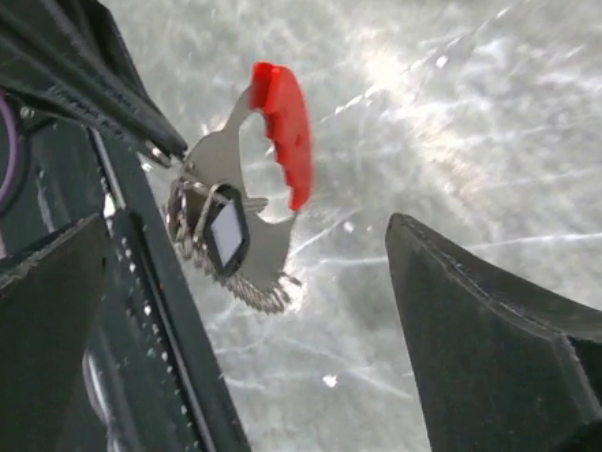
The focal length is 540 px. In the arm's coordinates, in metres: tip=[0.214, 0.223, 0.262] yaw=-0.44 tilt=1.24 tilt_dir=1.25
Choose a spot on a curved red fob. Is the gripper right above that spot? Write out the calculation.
Curved red fob: at (277, 97)
Going straight down, the gripper lands at: (380, 300)
Gap right in the image ≈ -0.011 m
Gap up in the image ≈ 0.070 m
Image right, in the arm's axes = (cos(yaw), sin(yaw)) = (cos(-0.44), sin(-0.44)) = (0.905, -0.426)
Image up, in the arm's axes = (-sin(yaw), cos(yaw)) = (0.426, 0.905)
Move = gap right × image right + gap up × image up = -0.011 × (0.905, -0.426) + 0.070 × (0.426, 0.905) = (0.020, 0.068) m
Goal = tip + move = (0.214, 0.223) + (0.020, 0.068) = (0.234, 0.291) m
Distance to move = √(0.020² + 0.068²) = 0.071 m
Lined up (within 0.02 m)? 0.071 ≥ 0.02, so no
